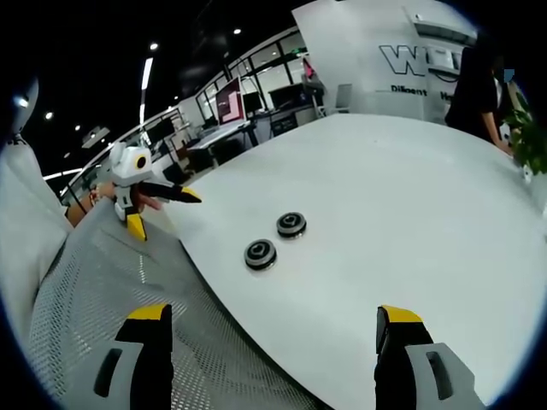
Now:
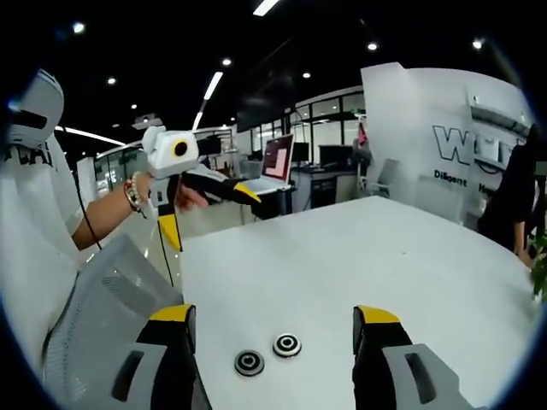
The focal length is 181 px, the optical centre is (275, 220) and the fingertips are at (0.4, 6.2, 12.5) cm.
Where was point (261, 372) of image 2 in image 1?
[273, 260]
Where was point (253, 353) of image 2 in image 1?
[261, 241]
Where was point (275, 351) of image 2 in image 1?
[280, 232]
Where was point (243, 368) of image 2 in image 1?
[253, 259]
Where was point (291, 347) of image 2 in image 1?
[295, 223]
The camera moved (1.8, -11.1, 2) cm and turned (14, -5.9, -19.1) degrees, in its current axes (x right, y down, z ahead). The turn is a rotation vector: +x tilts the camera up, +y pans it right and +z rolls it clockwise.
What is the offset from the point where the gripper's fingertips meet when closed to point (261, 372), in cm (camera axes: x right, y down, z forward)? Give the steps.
Same point in image 1: (273, 260)
Lens distortion: too large to triangulate
Estimated depth ≈ 19.1 cm
Right of the camera ≈ -1.9 cm
Down from the camera ≈ 21.8 cm
Offset = (right, down, depth) - fingertips = (-1.9, 21.8, 19.1) - (0.4, 6.2, 12.5) = (-2.3, 15.6, 6.6) cm
If I closed now, would that point be between the fingertips? no
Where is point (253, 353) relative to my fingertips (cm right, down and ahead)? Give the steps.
Same point in image 1: (261, 241)
Lens distortion: too large to triangulate
Estimated depth ≈ 20.8 cm
Right of the camera ≈ -3.1 cm
Down from the camera ≈ 19.1 cm
Offset = (right, down, depth) - fingertips = (-3.1, 19.1, 20.8) - (0.4, 6.2, 12.5) = (-3.5, 12.9, 8.3) cm
If I closed now, would that point be between the fingertips? no
